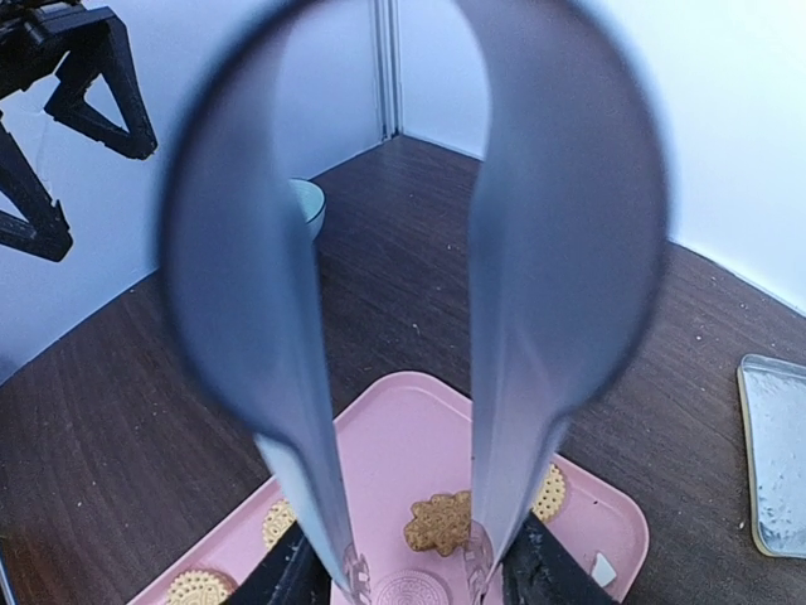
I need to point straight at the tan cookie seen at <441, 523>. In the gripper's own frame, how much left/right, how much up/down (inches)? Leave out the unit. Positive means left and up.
(-0.7, -5.0)
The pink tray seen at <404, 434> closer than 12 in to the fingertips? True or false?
True.
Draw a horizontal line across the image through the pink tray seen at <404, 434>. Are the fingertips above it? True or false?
False.
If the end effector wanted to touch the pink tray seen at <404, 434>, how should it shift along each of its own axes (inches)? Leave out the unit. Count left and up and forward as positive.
(0.2, -4.4, 6.3)
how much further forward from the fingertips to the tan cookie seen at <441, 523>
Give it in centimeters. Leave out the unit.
9.6
